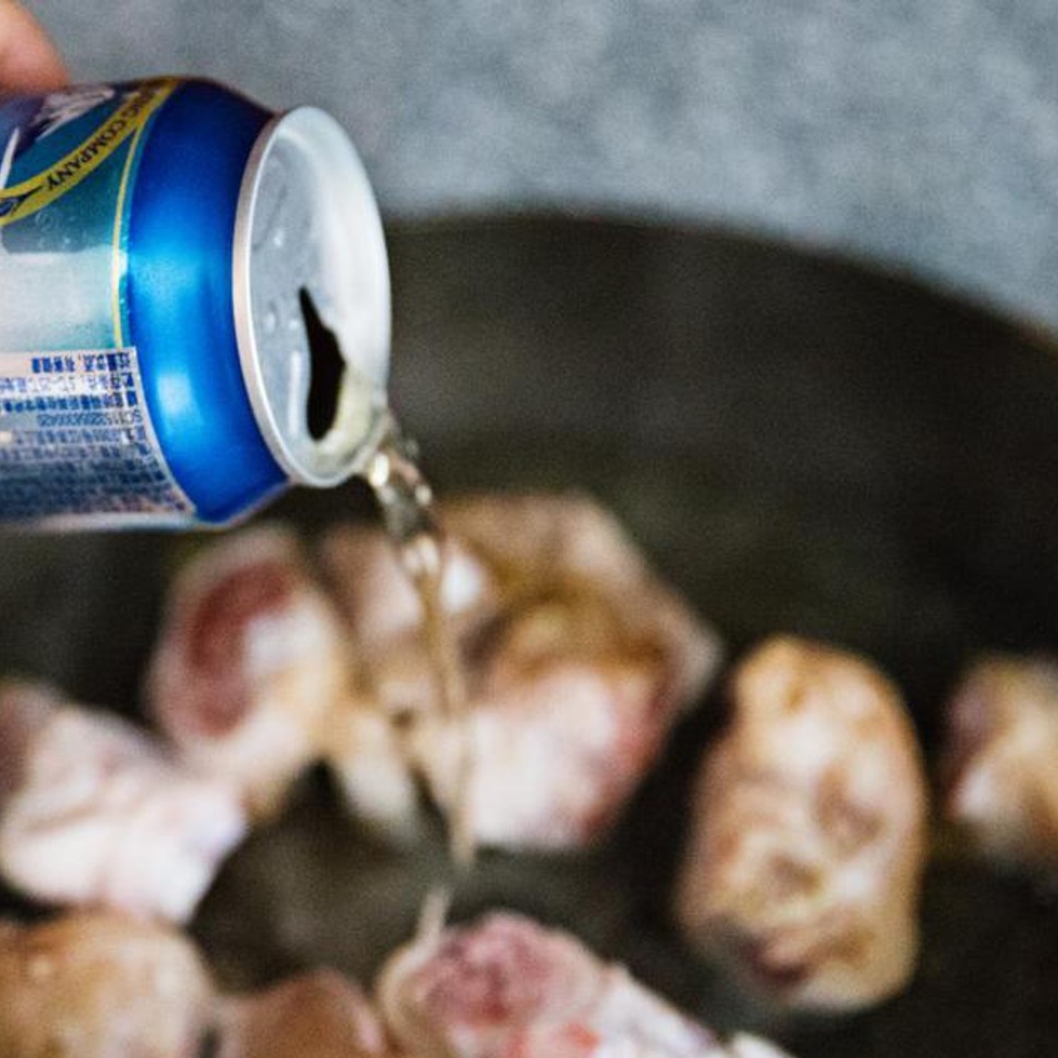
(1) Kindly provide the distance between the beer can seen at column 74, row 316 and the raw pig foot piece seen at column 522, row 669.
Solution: 0.141 m
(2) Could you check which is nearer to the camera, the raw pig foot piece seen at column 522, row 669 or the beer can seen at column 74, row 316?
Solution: the beer can
